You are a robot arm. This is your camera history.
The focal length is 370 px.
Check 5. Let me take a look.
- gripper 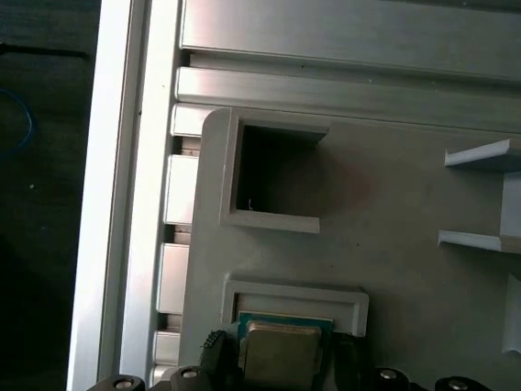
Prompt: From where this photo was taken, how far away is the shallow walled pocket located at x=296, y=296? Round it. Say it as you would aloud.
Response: Fifteen centimetres

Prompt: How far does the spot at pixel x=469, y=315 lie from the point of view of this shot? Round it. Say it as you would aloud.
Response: Sixteen centimetres

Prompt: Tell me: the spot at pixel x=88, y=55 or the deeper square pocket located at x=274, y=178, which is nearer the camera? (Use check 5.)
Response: The deeper square pocket located at x=274, y=178

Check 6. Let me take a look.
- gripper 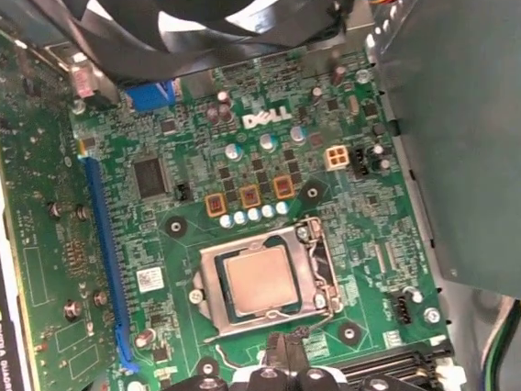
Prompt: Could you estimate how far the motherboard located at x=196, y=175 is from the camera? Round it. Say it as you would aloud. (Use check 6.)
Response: Twenty centimetres

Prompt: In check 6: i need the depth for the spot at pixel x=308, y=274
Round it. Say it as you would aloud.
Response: Nineteen centimetres

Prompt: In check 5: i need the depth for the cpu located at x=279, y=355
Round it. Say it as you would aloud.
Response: Fourteen centimetres

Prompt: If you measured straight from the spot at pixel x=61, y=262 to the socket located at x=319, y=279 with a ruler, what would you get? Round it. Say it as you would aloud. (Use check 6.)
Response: Twelve centimetres

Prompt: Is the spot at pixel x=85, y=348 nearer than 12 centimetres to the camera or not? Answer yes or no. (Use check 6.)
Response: No

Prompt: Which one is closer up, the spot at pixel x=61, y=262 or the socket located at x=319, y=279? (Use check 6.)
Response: The spot at pixel x=61, y=262

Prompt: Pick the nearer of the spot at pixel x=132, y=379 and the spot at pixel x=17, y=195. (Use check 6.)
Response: The spot at pixel x=17, y=195

